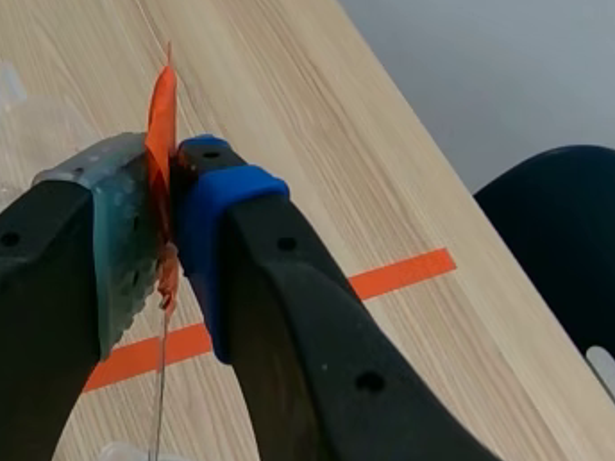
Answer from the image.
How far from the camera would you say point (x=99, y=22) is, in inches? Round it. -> 22
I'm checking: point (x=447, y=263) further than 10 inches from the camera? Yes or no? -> Yes.
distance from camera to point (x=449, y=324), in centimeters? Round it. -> 55
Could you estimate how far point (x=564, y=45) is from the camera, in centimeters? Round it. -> 106
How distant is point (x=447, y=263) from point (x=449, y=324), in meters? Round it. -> 0.05
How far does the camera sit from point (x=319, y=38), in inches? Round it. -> 26
